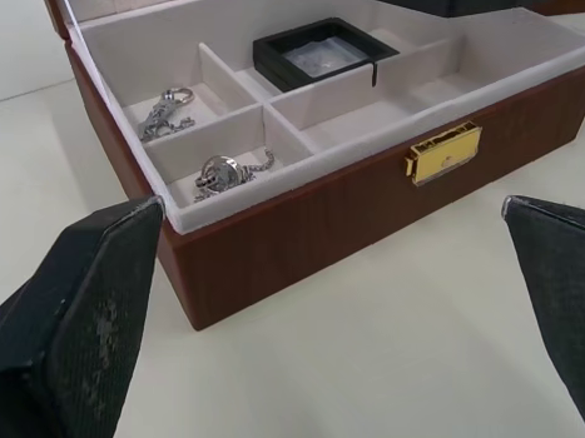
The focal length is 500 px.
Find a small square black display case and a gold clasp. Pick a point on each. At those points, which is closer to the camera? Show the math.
Small square black display case: pixel (273, 65), depth ≈ 30.8 cm
Gold clasp: pixel (446, 152), depth ≈ 19.9 cm
Compare the depths: 19.9 < 30.8
Closer: gold clasp
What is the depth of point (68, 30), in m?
0.26
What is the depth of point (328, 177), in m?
0.18
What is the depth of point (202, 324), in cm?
18.3
